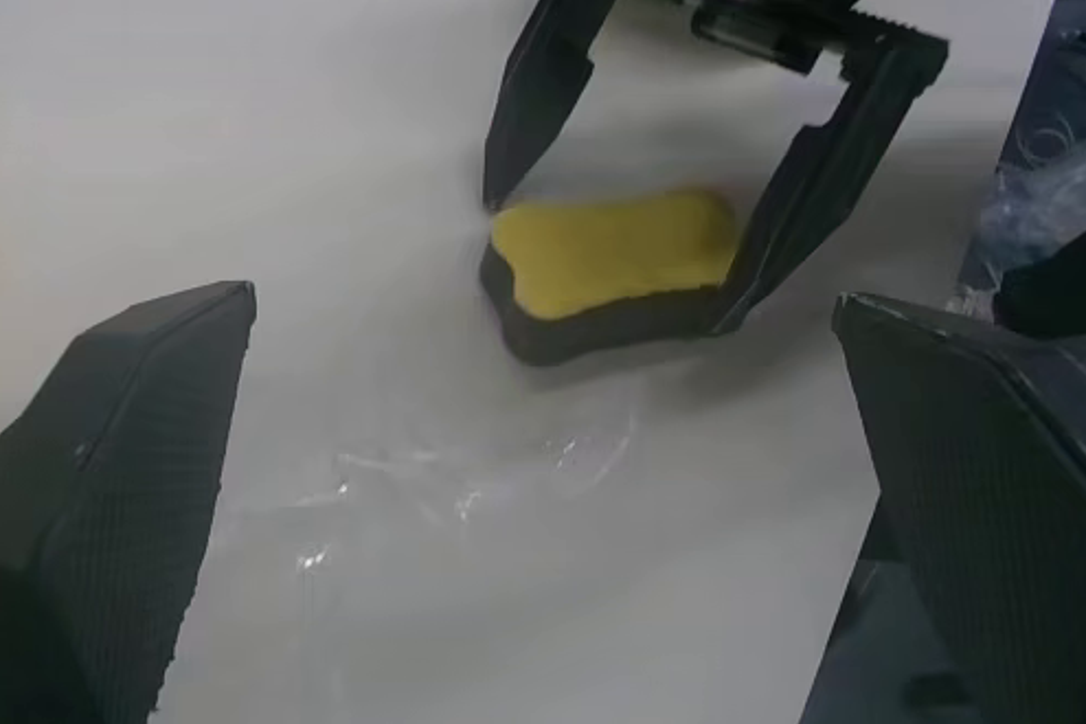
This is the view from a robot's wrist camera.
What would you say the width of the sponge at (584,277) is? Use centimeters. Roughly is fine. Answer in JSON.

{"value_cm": 4}

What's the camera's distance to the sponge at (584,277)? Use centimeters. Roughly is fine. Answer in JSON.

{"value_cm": 20}

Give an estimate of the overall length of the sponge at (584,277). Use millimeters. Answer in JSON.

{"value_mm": 59}

